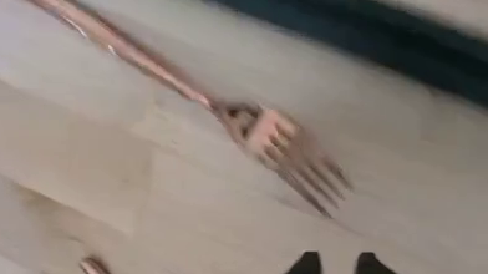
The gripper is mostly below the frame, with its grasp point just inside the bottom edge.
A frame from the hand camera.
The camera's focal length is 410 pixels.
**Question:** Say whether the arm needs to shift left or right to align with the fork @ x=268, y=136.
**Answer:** left

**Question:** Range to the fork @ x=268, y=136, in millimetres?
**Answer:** 163

